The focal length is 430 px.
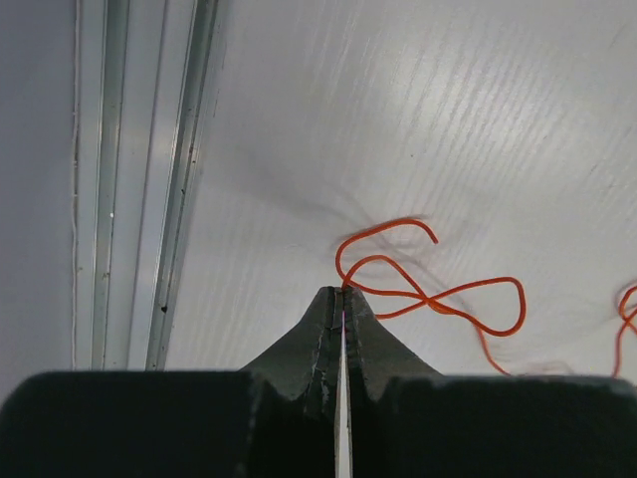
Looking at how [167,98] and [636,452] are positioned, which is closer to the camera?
[636,452]

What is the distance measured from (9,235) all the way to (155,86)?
0.093 meters

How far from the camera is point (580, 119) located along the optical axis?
0.470 feet

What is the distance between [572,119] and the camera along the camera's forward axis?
0.143 m

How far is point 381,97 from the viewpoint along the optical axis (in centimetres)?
14.3

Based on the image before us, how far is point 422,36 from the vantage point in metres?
0.132

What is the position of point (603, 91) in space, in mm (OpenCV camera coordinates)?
(96, -50, 138)

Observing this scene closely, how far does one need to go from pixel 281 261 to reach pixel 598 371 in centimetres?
17.4

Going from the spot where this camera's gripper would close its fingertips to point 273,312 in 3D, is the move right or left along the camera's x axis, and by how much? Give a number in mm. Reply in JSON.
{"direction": "left", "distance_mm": 30}

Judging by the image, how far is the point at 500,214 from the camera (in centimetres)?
16.5

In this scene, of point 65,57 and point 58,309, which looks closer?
point 65,57

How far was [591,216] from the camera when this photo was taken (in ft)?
0.536

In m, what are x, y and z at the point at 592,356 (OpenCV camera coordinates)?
(0.138, 0.059, 0.206)

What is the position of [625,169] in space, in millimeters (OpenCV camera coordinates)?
(115, -26, 152)

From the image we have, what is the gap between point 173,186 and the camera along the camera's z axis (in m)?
0.166

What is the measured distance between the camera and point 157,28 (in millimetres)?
136

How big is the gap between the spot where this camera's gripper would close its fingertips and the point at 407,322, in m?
0.062

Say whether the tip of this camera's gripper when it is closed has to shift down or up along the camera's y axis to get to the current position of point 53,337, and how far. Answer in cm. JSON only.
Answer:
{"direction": "down", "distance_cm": 2.7}

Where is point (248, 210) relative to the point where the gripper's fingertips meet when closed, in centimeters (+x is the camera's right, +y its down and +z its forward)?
(-3.6, -3.1, 2.1)

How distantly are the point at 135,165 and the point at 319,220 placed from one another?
7.0 cm

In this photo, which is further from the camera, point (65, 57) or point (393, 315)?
point (393, 315)

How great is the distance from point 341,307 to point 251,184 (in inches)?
2.66

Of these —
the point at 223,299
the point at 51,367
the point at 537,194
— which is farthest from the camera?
the point at 51,367

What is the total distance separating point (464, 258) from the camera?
0.177 metres

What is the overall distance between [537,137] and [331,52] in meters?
0.078

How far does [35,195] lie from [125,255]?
0.127ft

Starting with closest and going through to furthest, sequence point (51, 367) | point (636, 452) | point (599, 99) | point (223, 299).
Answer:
point (636, 452) < point (599, 99) < point (223, 299) < point (51, 367)
